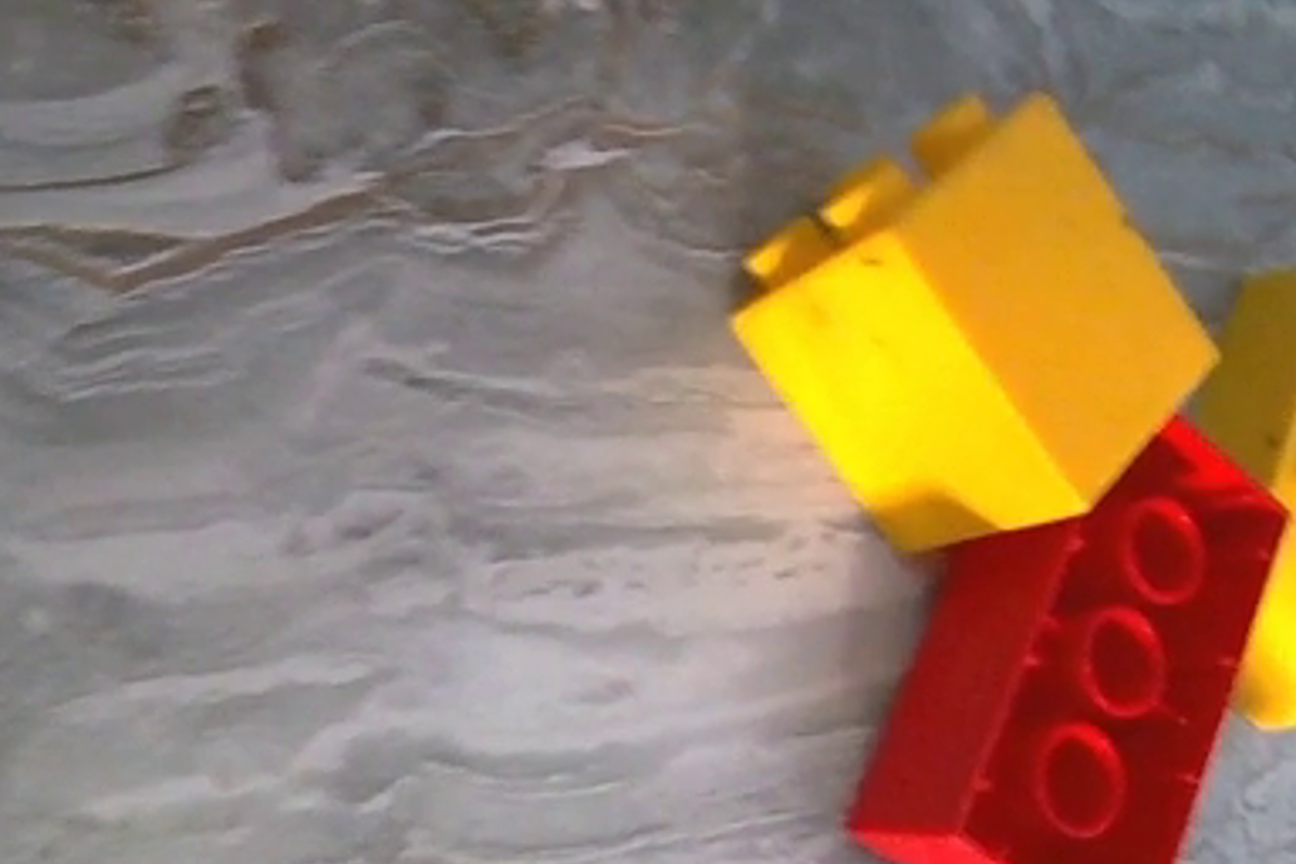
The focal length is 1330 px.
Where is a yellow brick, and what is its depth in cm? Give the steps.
Position in the image: (973, 325)
Edge pixels: (862, 176), (1098, 496)
Size in pixels = √((1098 − 862)² + (496 − 176)²) = 398 px
True size ≈ 4.4 cm
Depth = focal length × true size ÷ size in pixels = 1330 × 4.4 ÷ 398 = 14.7 cm
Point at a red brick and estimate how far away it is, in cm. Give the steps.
Position in the image: (1074, 676)
Edge pixels: (929, 620), (1223, 721)
Size in pixels = √((1223 − 929)² + (721 − 620)²) = 311 px
True size ≈ 3.7 cm
Depth = focal length × true size ÷ size in pixels = 1330 × 3.7 ÷ 311 = 15.8 cm
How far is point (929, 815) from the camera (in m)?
0.149
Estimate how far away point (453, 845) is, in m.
0.144
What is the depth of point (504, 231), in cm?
15.7
